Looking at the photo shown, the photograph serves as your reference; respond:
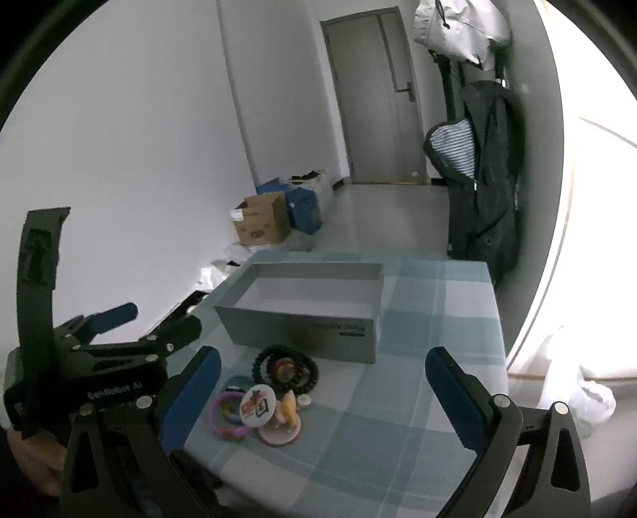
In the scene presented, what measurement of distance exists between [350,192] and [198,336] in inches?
92.60

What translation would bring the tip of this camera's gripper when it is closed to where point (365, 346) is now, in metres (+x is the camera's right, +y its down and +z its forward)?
(0.037, 0.029, 0.093)

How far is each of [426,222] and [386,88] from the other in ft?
4.931

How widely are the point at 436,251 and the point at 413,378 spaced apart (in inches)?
43.82

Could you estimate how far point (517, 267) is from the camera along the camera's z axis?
42.4 cm

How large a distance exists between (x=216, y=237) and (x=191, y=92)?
32.05 inches

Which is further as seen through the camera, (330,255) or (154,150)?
(154,150)

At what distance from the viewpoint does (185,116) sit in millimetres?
862

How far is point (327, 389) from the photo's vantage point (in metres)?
0.217

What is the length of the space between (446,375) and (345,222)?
1654 mm

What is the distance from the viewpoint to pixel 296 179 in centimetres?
155.8

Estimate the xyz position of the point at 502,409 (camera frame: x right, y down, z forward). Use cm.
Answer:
(5.6, 4.2, 5.4)

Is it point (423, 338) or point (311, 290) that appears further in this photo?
point (311, 290)

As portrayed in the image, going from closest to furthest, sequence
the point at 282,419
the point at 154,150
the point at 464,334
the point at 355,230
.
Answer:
the point at 282,419
the point at 464,334
the point at 154,150
the point at 355,230

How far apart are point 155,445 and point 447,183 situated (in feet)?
1.960

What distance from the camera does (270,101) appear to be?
136.8 centimetres

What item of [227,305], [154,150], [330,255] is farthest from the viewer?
[154,150]

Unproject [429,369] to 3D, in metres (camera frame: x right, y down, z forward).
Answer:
(0.045, 0.040, 0.094)

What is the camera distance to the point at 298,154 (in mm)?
1779

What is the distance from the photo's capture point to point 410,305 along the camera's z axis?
0.970ft

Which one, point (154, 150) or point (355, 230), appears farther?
point (355, 230)

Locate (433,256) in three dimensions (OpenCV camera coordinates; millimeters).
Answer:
(546, -104, 1146)

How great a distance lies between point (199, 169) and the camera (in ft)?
3.362

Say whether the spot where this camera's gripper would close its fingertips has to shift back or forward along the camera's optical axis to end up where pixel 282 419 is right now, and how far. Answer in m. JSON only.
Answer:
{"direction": "forward", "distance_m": 0.050}

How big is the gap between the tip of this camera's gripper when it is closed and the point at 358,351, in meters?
0.109

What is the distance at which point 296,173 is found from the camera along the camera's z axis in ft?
5.910

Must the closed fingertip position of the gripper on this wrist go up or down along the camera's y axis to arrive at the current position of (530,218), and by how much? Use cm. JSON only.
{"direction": "up", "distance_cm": 14.9}
